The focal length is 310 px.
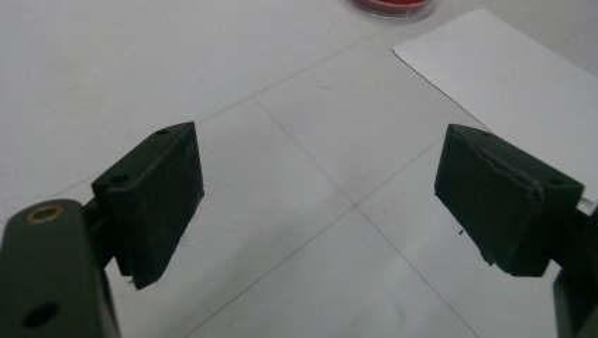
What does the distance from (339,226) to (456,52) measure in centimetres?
16.4

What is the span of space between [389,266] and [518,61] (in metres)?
0.188

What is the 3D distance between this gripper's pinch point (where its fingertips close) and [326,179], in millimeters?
54

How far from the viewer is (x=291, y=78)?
0.650 feet

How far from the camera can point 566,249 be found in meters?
0.065

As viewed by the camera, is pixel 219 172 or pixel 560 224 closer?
pixel 560 224

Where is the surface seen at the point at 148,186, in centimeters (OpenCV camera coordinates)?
(-3.5, 0.4, 7.2)

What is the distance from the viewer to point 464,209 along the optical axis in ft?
0.288

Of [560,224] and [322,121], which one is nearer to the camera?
[560,224]

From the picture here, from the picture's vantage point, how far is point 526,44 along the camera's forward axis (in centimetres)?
23.0

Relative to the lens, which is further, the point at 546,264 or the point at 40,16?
the point at 40,16

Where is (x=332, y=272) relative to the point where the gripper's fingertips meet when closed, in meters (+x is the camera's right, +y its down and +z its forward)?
(0.010, 0.050, 0.027)

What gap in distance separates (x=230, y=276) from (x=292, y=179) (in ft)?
0.183

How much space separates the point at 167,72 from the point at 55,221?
0.504ft

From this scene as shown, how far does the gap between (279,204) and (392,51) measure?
0.472 feet

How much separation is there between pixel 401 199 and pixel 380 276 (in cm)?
4.2

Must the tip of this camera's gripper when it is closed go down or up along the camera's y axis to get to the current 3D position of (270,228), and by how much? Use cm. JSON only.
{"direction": "down", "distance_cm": 3.3}

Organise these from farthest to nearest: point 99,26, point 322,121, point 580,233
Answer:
point 99,26
point 322,121
point 580,233

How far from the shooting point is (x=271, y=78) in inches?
7.76

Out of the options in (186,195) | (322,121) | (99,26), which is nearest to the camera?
(186,195)

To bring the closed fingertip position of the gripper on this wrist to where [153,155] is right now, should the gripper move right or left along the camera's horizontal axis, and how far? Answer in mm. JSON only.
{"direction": "left", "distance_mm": 42}

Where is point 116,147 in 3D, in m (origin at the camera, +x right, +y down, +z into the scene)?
(-0.098, -0.012, 0.162)

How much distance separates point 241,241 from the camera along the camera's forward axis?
0.140 m

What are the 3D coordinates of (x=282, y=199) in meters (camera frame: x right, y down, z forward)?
(-0.008, 0.015, 0.153)

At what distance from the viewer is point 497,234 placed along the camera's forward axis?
0.076 meters

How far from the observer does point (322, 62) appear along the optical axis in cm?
20.7

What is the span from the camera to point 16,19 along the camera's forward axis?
0.695 ft
